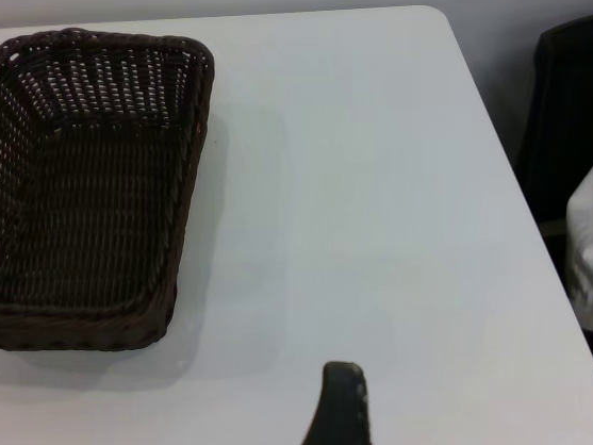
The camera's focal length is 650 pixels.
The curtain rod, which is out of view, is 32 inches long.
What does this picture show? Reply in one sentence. It shows a white tabletop with a dark woven container on the left and a dark gripper tip poking in from the bottom edge.
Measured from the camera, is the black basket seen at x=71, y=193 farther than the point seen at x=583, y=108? nope
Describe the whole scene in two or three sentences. A plain white table fills most of the view, with an empty dark woven basket on its left side. A dark gripper tip reaches in from the bottom edge. Beyond the right edge of the table there is a black object and something whitish, both only partly in view.
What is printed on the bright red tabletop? The tabletop is white and plain.
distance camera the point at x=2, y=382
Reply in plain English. The point at x=2, y=382 has a depth from the camera of 0.486 m.
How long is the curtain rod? 32 inches
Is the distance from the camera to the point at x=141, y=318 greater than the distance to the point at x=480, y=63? nope
